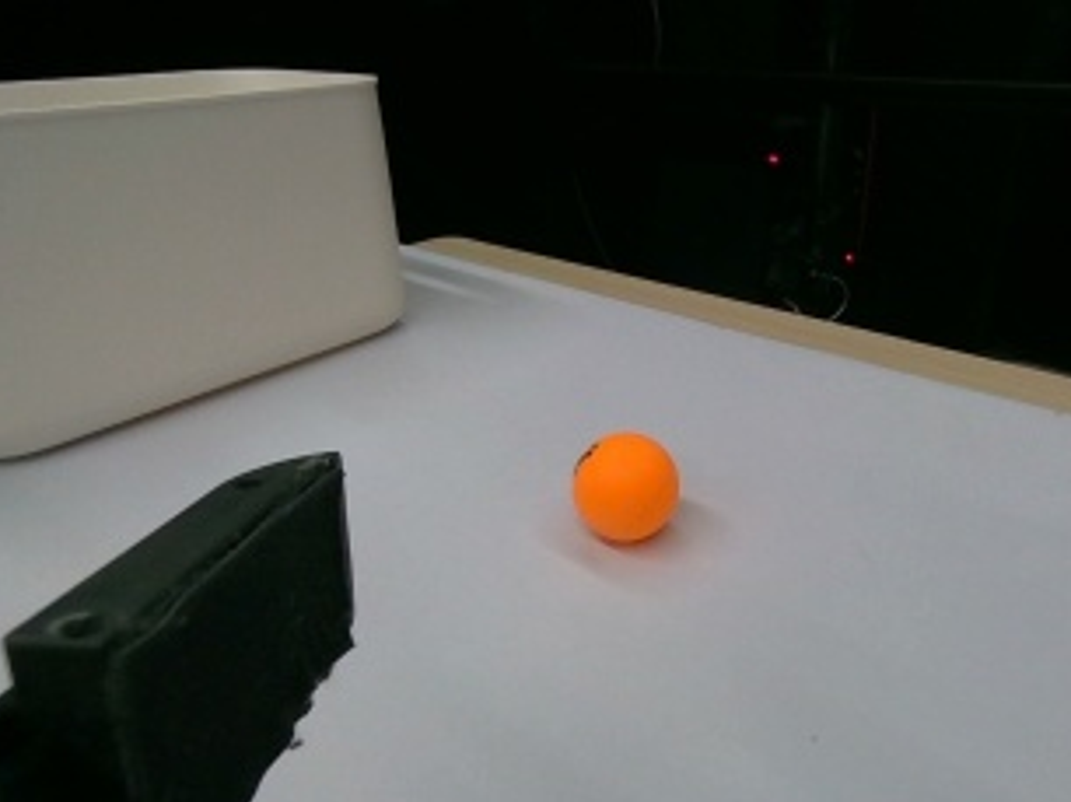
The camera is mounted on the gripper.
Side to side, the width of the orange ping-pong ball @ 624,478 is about 36 millimetres.
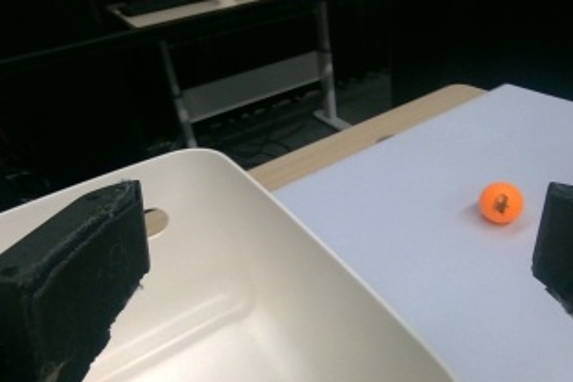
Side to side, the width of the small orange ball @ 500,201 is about 38 millimetres.
